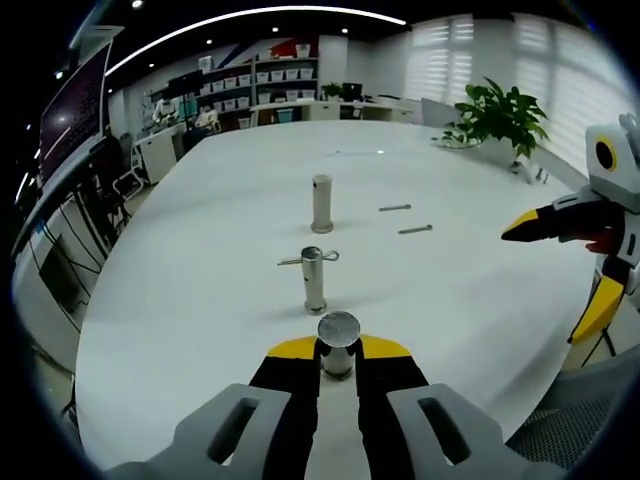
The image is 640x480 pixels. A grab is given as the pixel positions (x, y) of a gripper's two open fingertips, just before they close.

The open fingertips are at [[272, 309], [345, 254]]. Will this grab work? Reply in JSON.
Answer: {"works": true}

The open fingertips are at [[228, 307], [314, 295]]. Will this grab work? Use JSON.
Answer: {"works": false, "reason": "finger_hits_object"}

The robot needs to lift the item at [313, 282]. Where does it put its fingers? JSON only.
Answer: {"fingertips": [[269, 288], [351, 274]]}

